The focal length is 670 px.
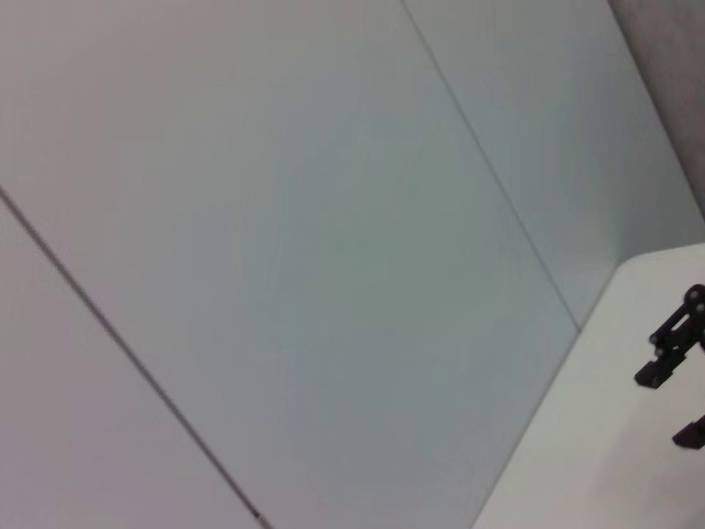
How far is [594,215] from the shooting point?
0.817 metres

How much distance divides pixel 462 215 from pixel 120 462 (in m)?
0.388

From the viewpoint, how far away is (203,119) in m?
0.468

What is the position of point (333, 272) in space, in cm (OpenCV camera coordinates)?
(-0.9, 0.4, 52.3)

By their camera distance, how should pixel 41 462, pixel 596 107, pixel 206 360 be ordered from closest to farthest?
pixel 41 462 → pixel 206 360 → pixel 596 107

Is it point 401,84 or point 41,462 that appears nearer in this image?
point 41,462

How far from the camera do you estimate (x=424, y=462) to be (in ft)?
1.809

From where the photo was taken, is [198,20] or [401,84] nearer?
[198,20]

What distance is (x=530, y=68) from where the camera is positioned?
2.551 ft

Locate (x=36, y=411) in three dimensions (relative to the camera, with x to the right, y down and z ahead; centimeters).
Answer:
(-16.6, 7.8, 36.6)

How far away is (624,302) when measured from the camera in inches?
28.68

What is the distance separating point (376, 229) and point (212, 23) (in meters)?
0.204

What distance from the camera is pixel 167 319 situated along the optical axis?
16.76 inches

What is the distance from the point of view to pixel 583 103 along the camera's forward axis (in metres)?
0.849

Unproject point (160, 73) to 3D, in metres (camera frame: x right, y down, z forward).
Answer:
(-0.124, -0.130, 0.452)

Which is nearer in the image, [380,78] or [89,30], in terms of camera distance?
[89,30]

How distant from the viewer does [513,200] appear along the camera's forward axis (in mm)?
709

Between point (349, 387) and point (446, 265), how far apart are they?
0.545 ft

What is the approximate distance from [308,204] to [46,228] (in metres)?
0.197

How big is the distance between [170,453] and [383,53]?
392 millimetres

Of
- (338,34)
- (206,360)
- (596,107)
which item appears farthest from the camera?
(596,107)

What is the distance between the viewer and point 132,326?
16.11 inches

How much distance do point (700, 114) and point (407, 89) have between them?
58.5cm
